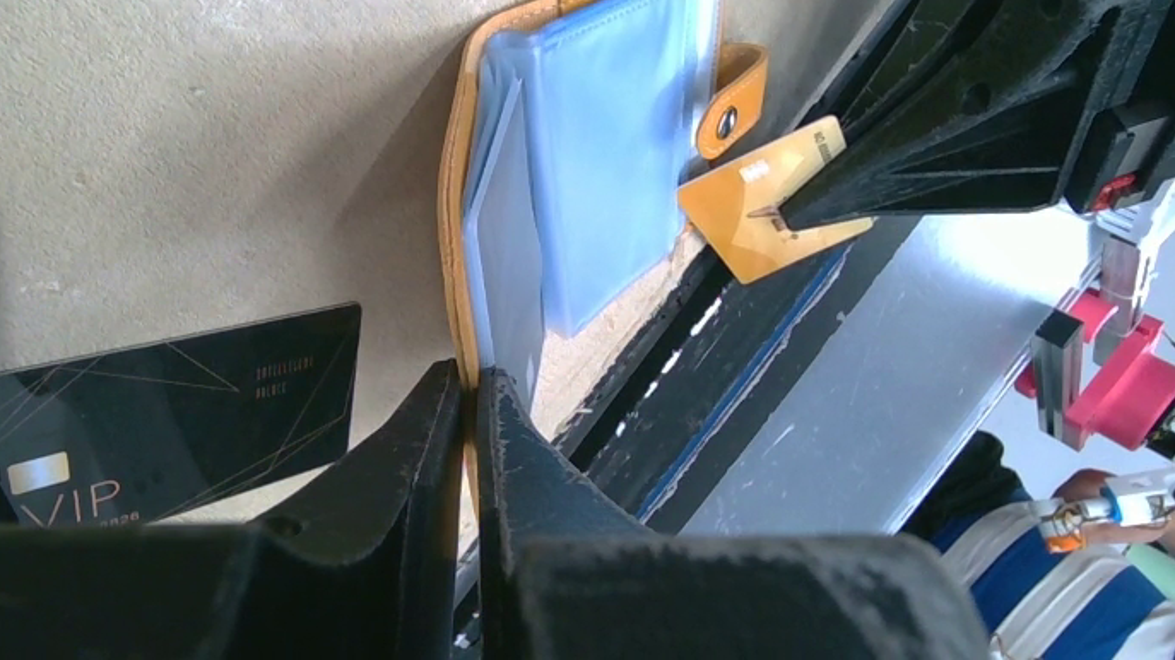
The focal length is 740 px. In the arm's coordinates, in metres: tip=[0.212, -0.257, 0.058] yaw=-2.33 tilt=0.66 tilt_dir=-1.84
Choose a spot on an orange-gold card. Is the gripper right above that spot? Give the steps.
Orange-gold card: pixel (731, 199)
Going straight down, the gripper lands at: (360, 263)
Gap right in the picture ≈ 0.126 m
Gap up in the picture ≈ -0.012 m (measured in the arm's xy plane; from this camera angle, the point appears above the landing spot)
Picture right, in the arm's axes = (cos(yaw), sin(yaw)) = (cos(-2.33), sin(-2.33)) = (-0.688, -0.725)
Picture up, in the arm's axes = (-sin(yaw), cos(yaw)) = (0.725, -0.688)
Move = gap right * picture right + gap up * picture up = 0.126 * (-0.688, -0.725) + (-0.012) * (0.725, -0.688) = (-0.095, -0.083) m
New position = tip + move = (0.212, -0.257) + (-0.095, -0.083) = (0.117, -0.340) m
Length of the move = sqrt((-0.095)^2 + (-0.083)^2) = 0.126 m
Lined up (within 0.02 m)? 0.126 >= 0.02, so no
